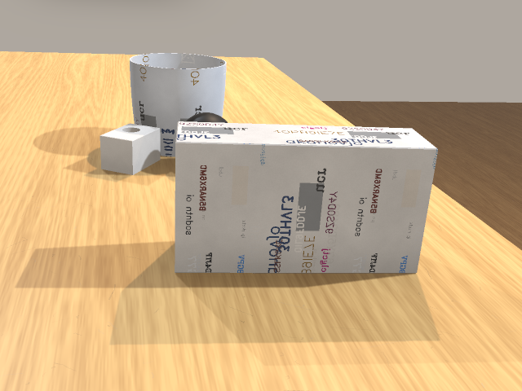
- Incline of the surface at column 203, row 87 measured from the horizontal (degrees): 88
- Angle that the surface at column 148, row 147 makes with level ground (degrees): 90
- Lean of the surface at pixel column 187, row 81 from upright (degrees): 1
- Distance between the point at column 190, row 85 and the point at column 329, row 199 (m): 0.314
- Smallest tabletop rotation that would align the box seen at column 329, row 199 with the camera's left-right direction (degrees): 6
